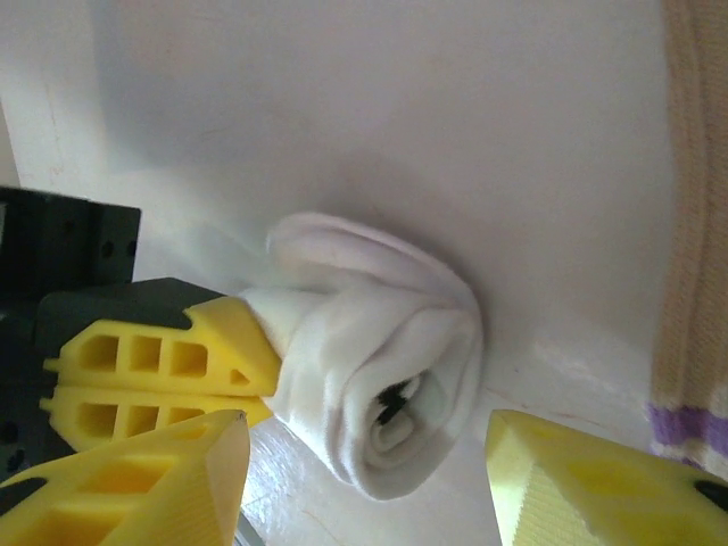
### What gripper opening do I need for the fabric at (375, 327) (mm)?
Close to 84 mm.

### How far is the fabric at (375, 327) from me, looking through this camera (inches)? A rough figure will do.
About 5 in from the camera.

